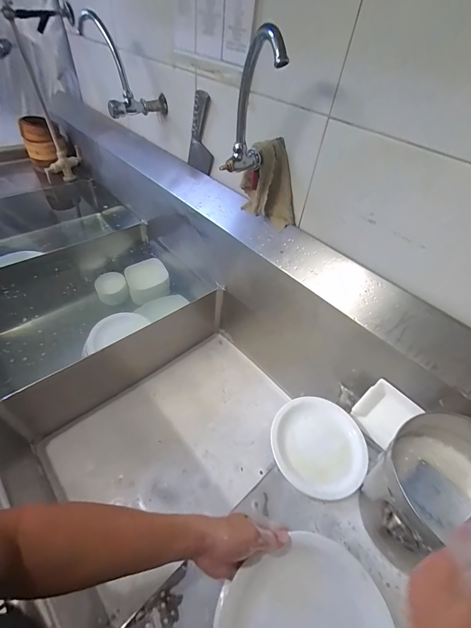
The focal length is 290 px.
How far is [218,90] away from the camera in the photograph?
670 mm

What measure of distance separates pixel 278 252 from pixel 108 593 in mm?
787

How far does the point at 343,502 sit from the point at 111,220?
124.5 centimetres

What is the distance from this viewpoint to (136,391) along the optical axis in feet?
2.75

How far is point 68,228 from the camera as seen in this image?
1.17 meters

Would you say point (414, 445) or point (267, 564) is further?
point (414, 445)

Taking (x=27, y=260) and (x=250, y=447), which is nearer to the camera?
(x=250, y=447)

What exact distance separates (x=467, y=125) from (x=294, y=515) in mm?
770

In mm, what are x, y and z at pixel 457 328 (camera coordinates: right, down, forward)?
(386, 25, 500)

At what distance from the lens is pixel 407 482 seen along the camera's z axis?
0.44 meters

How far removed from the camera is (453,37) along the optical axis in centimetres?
43.1

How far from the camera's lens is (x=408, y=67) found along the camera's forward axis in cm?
46.3

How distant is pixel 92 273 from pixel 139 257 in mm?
173

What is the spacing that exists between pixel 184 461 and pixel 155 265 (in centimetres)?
67.2

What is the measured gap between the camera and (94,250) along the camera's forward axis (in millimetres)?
1026

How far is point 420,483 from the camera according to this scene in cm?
43.8

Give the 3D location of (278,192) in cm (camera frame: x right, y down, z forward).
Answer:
(9.8, -27.8, 65.6)

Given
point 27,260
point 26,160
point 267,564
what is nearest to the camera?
point 267,564

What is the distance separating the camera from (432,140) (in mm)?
548

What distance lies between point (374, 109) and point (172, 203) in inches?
28.11

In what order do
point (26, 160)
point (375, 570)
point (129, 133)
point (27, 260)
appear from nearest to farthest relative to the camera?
point (375, 570), point (27, 260), point (129, 133), point (26, 160)

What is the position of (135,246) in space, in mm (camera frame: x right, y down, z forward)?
(-371, -249, 1066)

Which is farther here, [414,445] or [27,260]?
[27,260]
